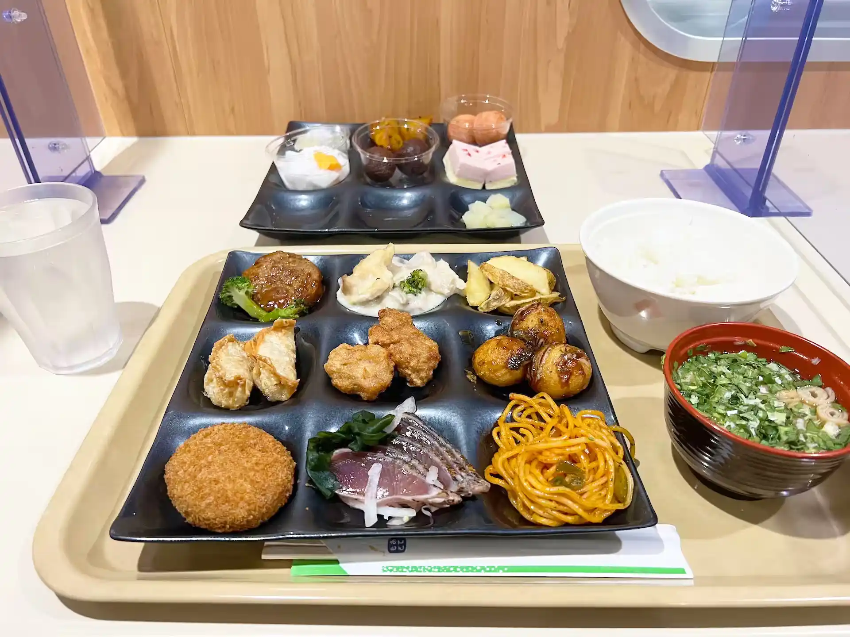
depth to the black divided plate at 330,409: 0.51 m
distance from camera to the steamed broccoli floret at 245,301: 0.58 m
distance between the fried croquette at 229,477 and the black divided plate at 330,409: 0.08 m
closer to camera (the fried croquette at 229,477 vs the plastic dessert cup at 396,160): The fried croquette
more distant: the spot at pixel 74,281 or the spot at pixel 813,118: The spot at pixel 813,118
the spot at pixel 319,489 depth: 0.46 m
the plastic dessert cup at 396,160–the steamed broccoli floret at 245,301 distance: 0.24 m
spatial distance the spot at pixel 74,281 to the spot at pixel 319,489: 0.21 m
